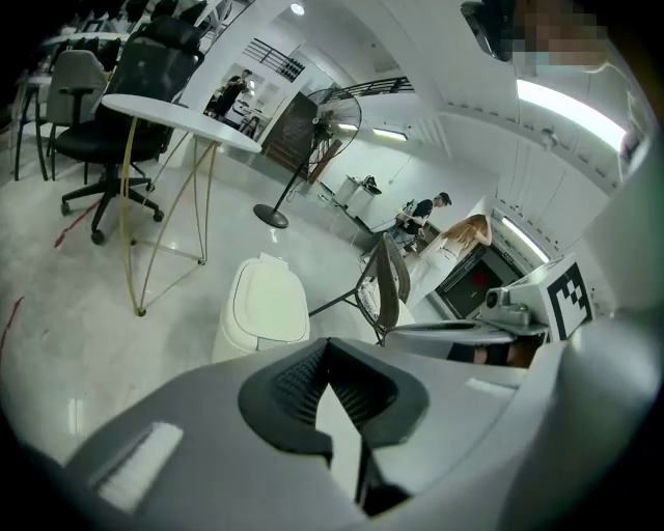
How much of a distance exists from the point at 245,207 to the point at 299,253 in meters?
0.719

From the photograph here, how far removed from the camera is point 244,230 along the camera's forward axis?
115.8 centimetres

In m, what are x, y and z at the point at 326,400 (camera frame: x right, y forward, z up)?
(-0.022, 0.672, -0.723)

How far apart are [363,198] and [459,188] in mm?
2016

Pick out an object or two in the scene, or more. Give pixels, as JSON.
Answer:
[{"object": "white-topped table", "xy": [177, 112]}, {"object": "black office chair", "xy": [126, 82]}]

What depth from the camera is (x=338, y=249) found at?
7.432 feet

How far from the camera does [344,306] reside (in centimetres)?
131.8

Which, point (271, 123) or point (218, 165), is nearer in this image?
point (218, 165)

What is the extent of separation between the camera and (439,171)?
249.2 cm

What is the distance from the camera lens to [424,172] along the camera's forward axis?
2708mm

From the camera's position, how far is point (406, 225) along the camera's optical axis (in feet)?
7.081

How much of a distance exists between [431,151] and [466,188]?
1.184 metres

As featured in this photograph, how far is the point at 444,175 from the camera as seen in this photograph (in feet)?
7.961

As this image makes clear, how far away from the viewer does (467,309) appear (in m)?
3.890

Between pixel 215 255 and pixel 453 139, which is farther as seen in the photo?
pixel 453 139

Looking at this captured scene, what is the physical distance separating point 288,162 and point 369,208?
7.106ft

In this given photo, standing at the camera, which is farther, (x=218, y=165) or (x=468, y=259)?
(x=468, y=259)

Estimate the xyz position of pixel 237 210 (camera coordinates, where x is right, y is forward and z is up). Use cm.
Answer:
(-86.3, 128.5, 50.0)
